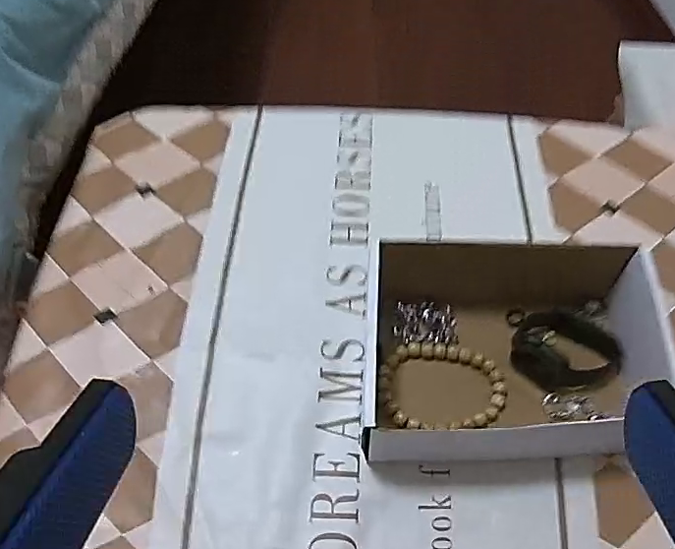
Q: Can you tell how far the spot at pixel (166, 378) is from the camera?
Options: 25.8cm | 38.5cm
A: 38.5cm
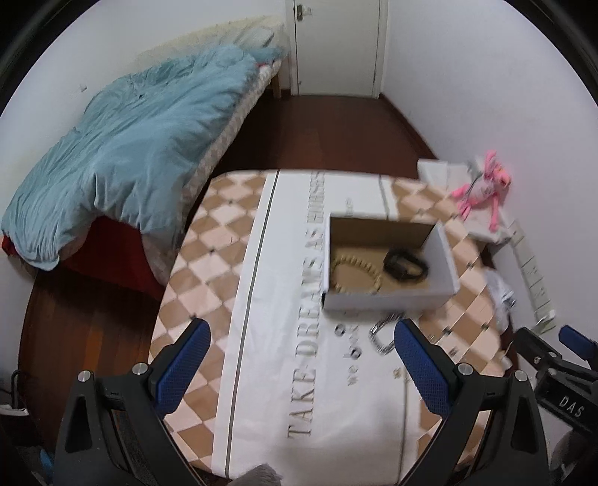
Q: Can you tell how far the spot at pixel (198, 425) is from the camera?
Options: 21.8cm | 41.1cm | 11.6cm
A: 21.8cm
